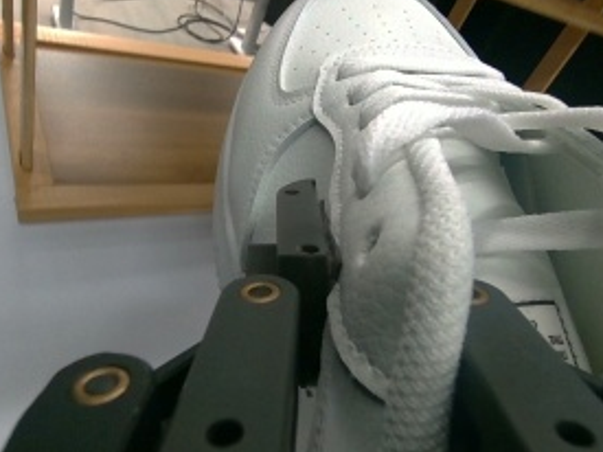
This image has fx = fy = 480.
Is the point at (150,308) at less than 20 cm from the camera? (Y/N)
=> N.
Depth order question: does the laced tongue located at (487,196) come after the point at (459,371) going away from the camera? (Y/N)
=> Y.
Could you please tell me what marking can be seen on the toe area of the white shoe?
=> Small perforated holes
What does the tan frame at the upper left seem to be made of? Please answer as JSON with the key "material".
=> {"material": "wood"}
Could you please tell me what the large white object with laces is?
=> It is a white lace-up sneaker.
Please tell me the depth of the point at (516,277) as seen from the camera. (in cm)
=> 12.0
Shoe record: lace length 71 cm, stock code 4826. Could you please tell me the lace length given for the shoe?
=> 71 cm
